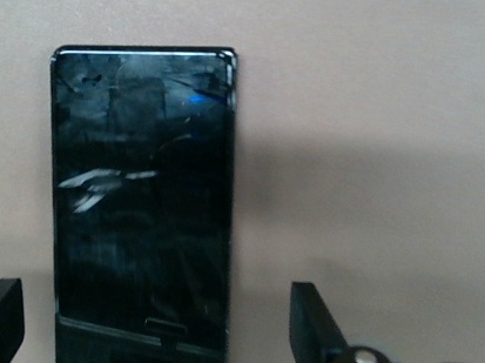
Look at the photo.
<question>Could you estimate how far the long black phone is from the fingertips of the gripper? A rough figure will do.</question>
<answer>4 cm</answer>
